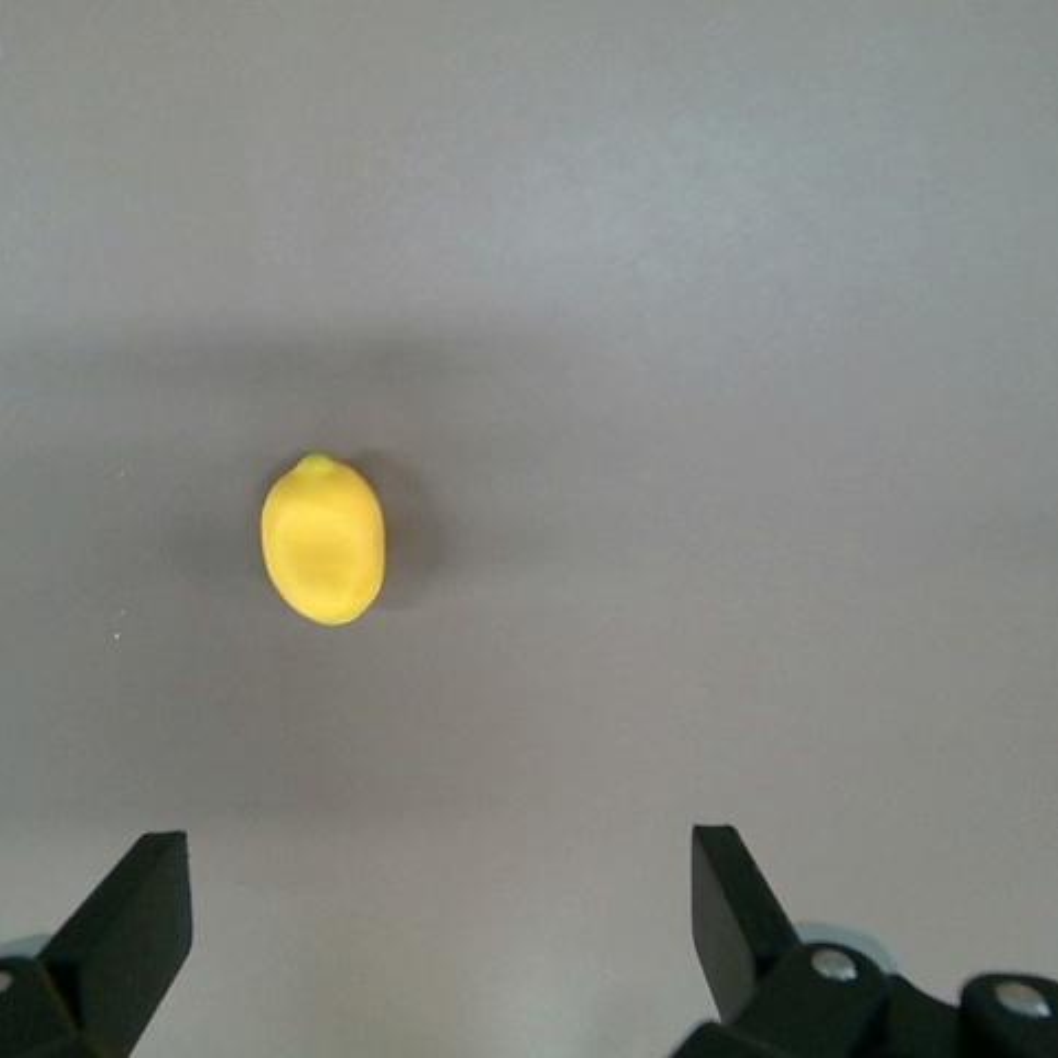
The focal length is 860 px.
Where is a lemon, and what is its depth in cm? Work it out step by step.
Position in the image: (322, 519)
Edges: (322, 455), (322, 622)
Apparent size = 622 - 455 = 167 px
Actual size ≈ 8.7 cm
Depth = focal length · actual size / apparent size = 860 · 8.7 / 167 = 44.8 cm
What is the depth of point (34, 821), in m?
0.535
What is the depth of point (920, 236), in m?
0.428
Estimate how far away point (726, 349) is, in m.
0.446
